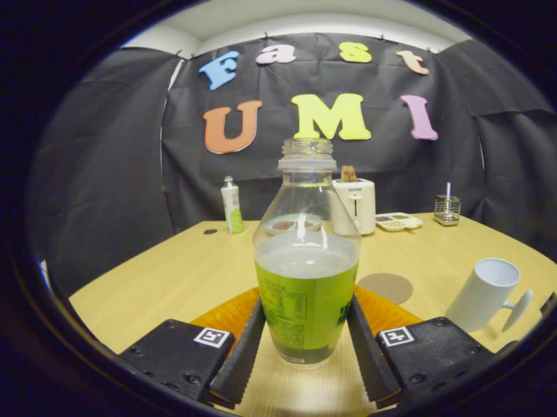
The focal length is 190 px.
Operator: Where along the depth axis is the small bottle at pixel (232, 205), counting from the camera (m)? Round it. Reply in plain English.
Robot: The small bottle at pixel (232, 205) appears at a camera distance of 0.62 metres.
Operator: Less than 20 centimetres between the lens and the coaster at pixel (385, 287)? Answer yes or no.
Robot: no
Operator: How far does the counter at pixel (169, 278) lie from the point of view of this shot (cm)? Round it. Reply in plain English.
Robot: The estimated depth of the counter at pixel (169, 278) from the camera is 33 centimetres.
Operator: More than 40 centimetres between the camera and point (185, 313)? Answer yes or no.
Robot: no
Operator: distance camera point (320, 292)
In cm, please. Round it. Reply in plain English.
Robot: Point (320, 292) appears at a camera distance of 9 centimetres.
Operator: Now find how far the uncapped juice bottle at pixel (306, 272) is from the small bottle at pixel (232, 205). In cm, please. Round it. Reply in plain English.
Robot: As the crow flies, the small bottle at pixel (232, 205) to the uncapped juice bottle at pixel (306, 272) is 56 centimetres.
